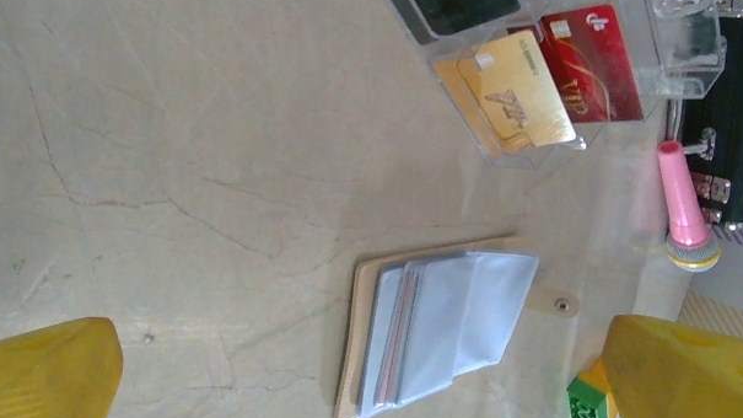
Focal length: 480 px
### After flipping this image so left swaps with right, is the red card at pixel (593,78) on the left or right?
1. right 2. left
2. left

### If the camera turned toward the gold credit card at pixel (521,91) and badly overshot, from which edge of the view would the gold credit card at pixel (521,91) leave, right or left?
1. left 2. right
1. left

